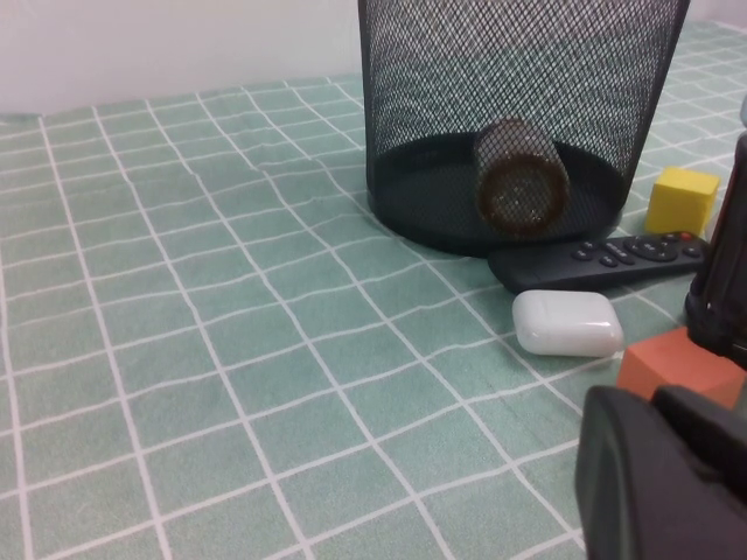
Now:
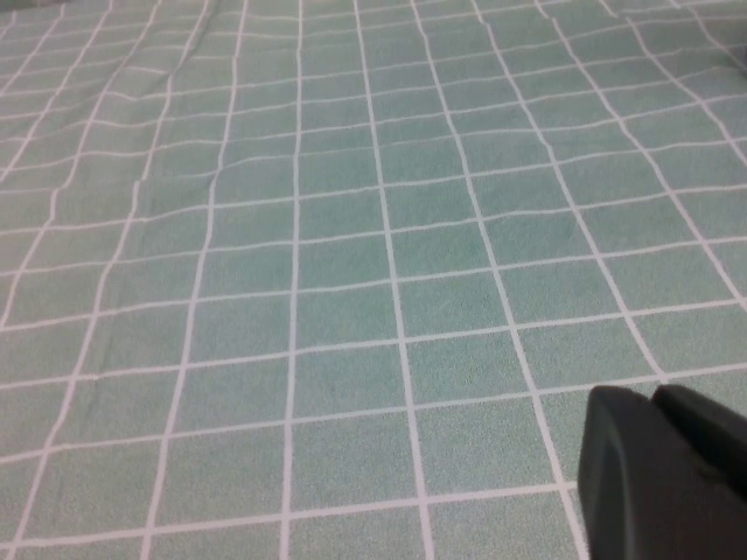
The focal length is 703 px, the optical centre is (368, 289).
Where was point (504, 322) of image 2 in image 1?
[149, 516]
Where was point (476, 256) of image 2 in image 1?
[119, 441]
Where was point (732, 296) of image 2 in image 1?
[365, 440]
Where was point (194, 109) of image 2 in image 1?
out of view
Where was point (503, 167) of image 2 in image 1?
[149, 335]
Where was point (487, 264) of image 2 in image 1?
[130, 449]
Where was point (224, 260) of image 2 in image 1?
out of view
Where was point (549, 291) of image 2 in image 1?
[196, 468]
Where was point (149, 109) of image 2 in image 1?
out of view
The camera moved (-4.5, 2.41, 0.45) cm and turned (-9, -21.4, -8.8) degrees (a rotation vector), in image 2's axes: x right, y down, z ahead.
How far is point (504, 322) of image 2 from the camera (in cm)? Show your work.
In image 1: (149, 516)
Lens distortion: small
Corrected for the turn = (149, 516) rotated by (9, 21.4, 8.8) degrees = (399, 377)
Disparity in x = 399 - 504 = -105 px
Pixels from centre = 399 - 368 = 31 px
Depth = (focal length × move right - pixels from centre × move ahead) / disparity = (703 × (-4.5) - 31 × 0.45) / (-105) = (-3163.5 - 13.95) / (-105) = -3177.45 / (-105) = 30.3 cm
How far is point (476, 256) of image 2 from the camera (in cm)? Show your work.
In image 1: (119, 441)
Lens distortion: small
Corrected for the turn = (119, 441) rotated by (9, 21.4, 8.8) degrees = (382, 305)
Disparity in x = 382 - 476 = -94 px
Pixels from centre = 382 - 368 = 14 px
Depth = (focal length × move right - pixels from centre × move ahead) / disparity = (703 × (-4.5) - 14 × 0.45) / (-94) = (-3163.5 - 6.3) / (-94) = -3169.8 / (-94) = 33.7 cm
